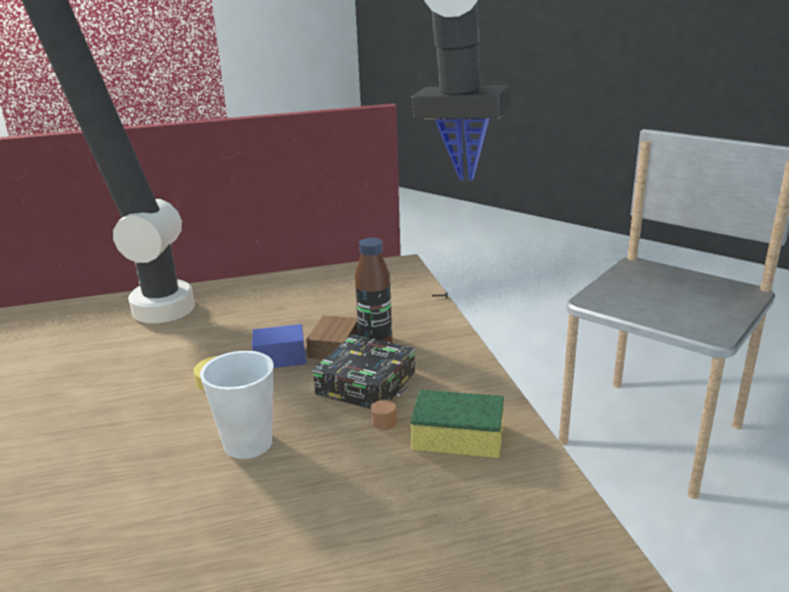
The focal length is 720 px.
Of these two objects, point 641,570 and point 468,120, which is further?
point 468,120

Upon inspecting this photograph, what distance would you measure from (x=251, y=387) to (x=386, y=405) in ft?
0.550

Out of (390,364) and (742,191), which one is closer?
(390,364)

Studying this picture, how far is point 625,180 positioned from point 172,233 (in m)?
2.882

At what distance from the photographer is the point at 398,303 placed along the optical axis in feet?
3.670

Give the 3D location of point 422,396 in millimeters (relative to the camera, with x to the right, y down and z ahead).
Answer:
(32, 113, 816)

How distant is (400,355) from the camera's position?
90.3cm

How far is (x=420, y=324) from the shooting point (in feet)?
3.463

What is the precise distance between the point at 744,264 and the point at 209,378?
9.982 feet

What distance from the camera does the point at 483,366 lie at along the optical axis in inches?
37.19

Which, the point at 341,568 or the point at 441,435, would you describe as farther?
the point at 441,435

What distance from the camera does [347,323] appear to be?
1.004 m

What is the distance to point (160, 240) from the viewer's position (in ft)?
3.361

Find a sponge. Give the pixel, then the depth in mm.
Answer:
[458,423], 767 mm

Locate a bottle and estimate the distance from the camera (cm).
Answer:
(373, 292), 95.3 cm

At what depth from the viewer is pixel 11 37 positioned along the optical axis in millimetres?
2067

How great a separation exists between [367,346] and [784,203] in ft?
4.709

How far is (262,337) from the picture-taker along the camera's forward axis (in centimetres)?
95.7

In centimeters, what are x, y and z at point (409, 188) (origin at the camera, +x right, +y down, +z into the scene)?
(9.3, -65.1, 440.6)
